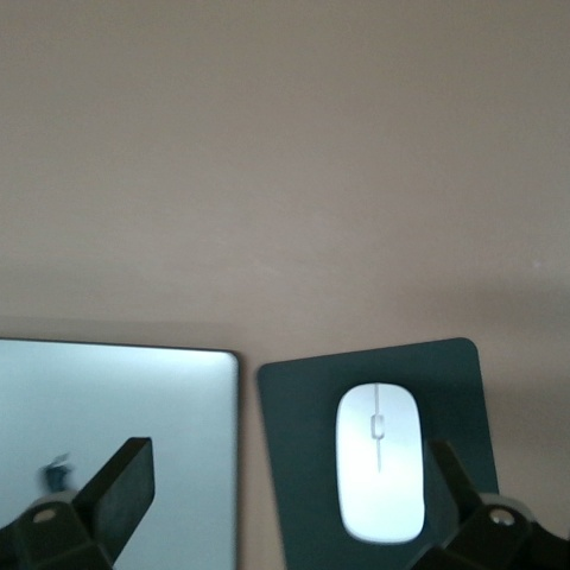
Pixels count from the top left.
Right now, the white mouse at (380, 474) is 16.4 centimetres from the gripper tips.
